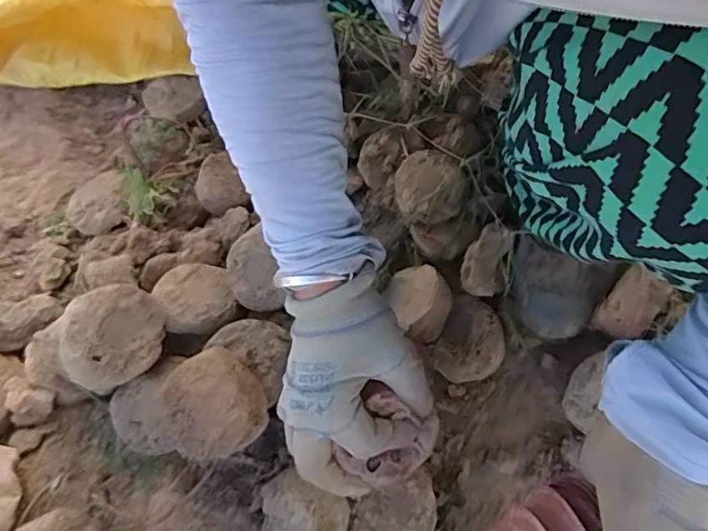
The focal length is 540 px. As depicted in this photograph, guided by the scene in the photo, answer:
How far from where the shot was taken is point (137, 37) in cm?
70.6

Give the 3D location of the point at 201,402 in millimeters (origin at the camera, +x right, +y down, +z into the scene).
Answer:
(-103, 91, 419)

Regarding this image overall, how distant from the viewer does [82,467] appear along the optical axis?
20.22 inches

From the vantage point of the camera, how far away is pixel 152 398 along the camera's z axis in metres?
0.469

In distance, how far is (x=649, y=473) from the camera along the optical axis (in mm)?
255

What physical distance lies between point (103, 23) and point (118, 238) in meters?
0.339

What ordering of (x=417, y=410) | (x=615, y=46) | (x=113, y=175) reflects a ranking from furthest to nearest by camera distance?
1. (x=113, y=175)
2. (x=417, y=410)
3. (x=615, y=46)

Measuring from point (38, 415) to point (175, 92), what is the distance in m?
0.360

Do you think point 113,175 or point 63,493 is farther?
point 113,175

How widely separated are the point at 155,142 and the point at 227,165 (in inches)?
4.64

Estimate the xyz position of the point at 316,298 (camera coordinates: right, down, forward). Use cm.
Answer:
(-2.1, 1.7, 34.8)

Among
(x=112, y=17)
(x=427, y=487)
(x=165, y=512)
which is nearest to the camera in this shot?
(x=427, y=487)

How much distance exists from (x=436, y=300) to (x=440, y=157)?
0.463ft

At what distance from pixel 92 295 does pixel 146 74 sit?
0.345 m

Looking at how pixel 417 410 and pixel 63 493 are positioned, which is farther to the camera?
pixel 63 493

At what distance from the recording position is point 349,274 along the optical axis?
1.143 ft

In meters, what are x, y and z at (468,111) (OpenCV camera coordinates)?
(0.123, -0.166, 0.550)

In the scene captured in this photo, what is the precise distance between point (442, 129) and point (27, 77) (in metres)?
0.540

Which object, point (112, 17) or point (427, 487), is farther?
point (112, 17)

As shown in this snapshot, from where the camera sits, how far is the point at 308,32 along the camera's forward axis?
327mm

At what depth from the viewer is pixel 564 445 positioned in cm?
44.9

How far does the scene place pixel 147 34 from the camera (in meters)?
0.707

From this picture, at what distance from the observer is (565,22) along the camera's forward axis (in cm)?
18.3
